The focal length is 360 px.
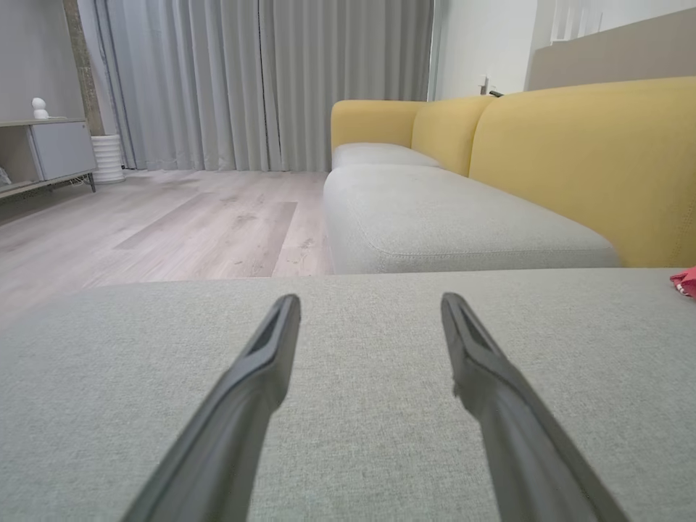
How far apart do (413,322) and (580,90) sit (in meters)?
1.030

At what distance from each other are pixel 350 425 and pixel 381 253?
1.482 ft

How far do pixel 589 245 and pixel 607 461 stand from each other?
0.621 m

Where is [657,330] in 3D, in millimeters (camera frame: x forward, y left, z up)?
(304, -288, -64)

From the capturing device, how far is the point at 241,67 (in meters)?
3.309

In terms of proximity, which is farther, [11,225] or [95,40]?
[95,40]

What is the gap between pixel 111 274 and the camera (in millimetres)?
1319

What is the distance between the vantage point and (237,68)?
10.868ft

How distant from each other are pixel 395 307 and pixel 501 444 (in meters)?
0.291

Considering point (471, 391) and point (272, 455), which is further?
point (272, 455)

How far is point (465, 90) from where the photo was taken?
2.483 metres

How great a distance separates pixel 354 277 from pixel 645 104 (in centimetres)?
75.7

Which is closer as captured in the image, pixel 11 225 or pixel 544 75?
pixel 544 75

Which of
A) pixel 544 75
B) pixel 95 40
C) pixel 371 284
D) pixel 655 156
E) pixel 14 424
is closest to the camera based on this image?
pixel 14 424

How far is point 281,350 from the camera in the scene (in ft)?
0.275

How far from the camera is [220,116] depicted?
3453 mm

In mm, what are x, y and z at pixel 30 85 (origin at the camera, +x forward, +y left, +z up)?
(2402, 2105, 1169)

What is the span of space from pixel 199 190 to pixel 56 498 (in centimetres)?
280.1

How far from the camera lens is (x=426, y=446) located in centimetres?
20.2

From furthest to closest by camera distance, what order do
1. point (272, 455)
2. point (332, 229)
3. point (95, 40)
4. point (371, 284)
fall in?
point (95, 40)
point (332, 229)
point (371, 284)
point (272, 455)

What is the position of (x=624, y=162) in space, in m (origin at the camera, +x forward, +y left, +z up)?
(0.738, -0.607, 0.217)

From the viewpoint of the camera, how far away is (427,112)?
231.6 centimetres

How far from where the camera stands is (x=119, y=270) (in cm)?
135.5
